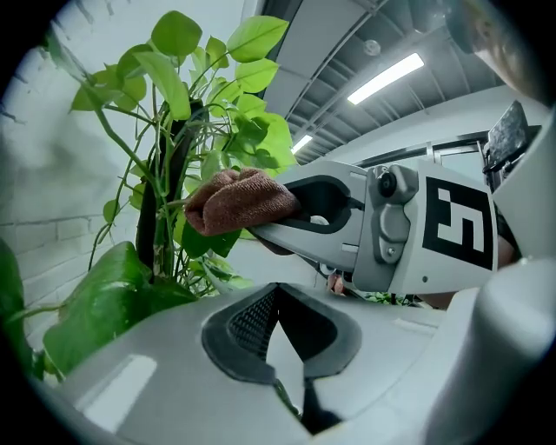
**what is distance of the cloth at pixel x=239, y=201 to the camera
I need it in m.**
0.100 metres

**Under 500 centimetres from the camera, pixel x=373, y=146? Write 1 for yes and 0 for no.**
1

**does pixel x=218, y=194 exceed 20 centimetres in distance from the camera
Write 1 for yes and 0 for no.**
0

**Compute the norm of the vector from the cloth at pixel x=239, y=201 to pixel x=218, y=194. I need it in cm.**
1.7 centimetres

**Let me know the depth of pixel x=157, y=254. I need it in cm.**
19.6 centimetres

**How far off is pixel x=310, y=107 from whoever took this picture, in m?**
2.074 metres

